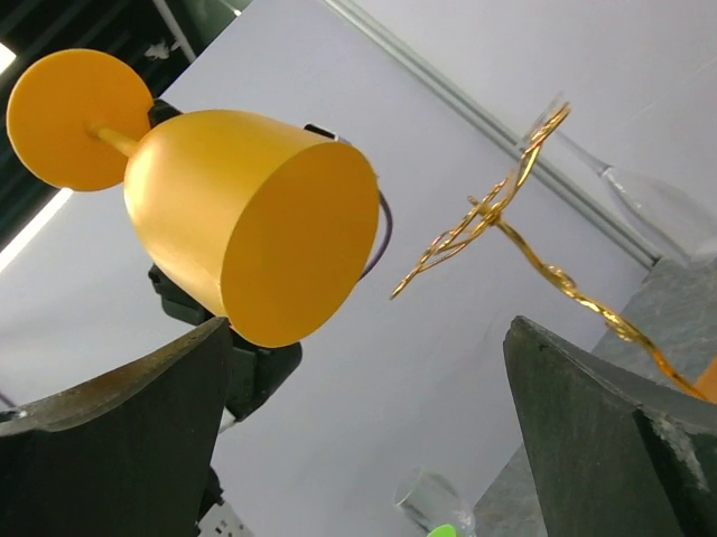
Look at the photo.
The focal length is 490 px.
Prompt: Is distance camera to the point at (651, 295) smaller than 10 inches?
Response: no

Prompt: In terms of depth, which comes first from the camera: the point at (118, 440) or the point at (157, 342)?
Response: the point at (118, 440)

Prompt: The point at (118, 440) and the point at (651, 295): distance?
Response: ~34.6 inches

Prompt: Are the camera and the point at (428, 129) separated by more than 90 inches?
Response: no

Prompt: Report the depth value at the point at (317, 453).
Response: ~35.0 inches

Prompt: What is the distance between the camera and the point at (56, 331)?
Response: ~35.4 inches

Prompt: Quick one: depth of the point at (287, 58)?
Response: ~37.8 inches

